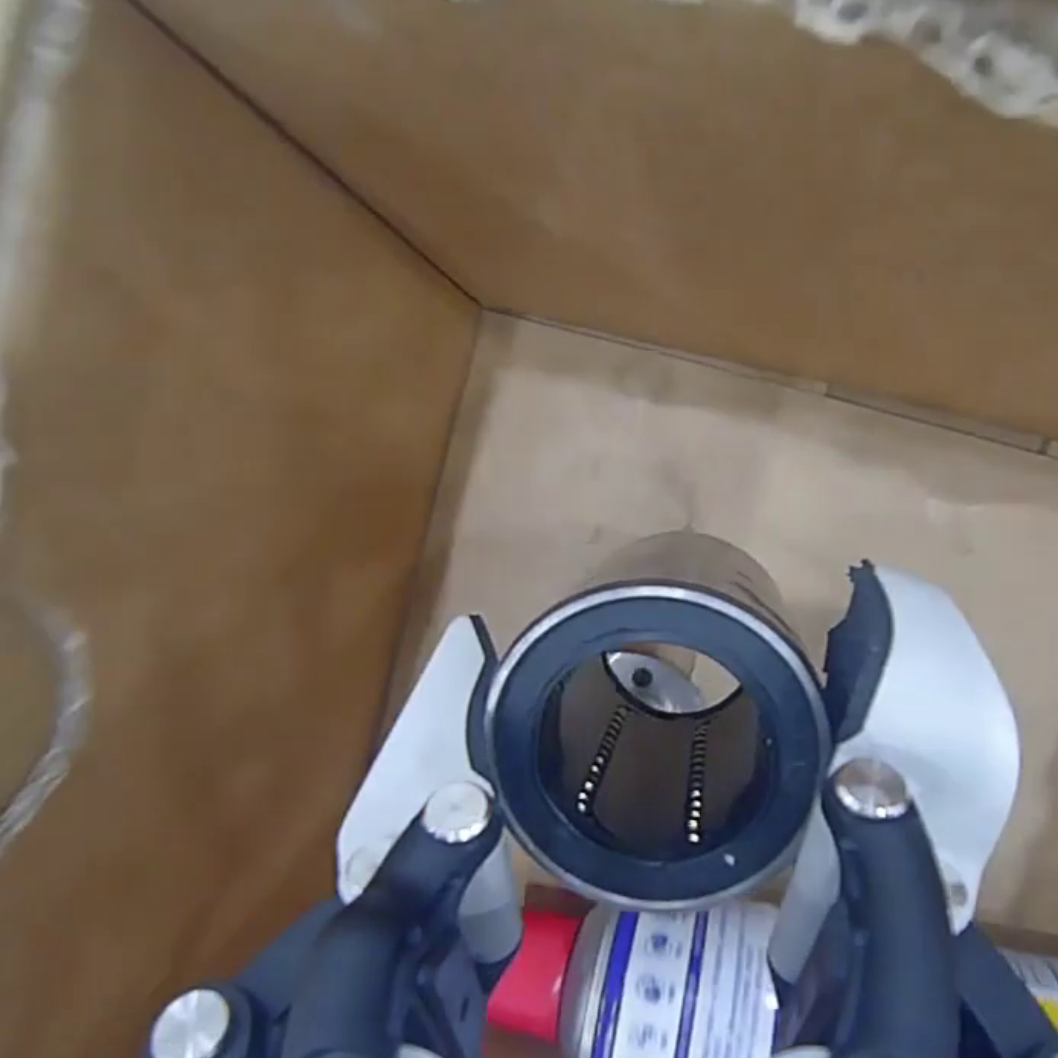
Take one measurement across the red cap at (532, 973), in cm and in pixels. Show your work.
Actual size: about 3.3 cm
Edge pixels: (520, 1032), (545, 911)
Size in the image = sqrt((545 - 520)^2 + (1032 - 911)^2) = 124 px
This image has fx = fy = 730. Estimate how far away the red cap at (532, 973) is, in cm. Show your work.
Distance = focal length * actual size / size in the image = 730 * 3.3 / 124 = 19.4 cm
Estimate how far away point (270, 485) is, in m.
0.16
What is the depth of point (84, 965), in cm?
14.6
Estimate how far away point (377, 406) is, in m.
0.19
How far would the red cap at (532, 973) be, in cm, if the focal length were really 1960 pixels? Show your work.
Distance = focal length * actual size / size in the image = 1960 * 3.3 / 124 = 52.2 cm
